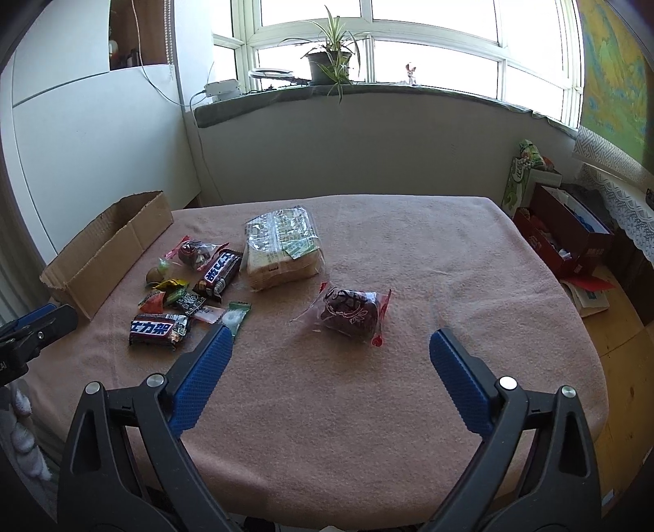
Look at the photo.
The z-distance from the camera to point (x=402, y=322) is 0.208 metres.
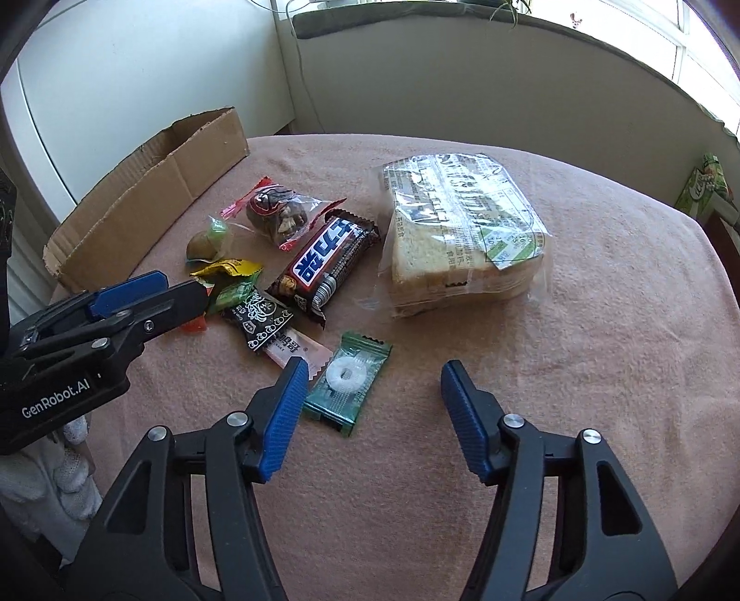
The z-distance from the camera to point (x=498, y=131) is 0.551 metres.
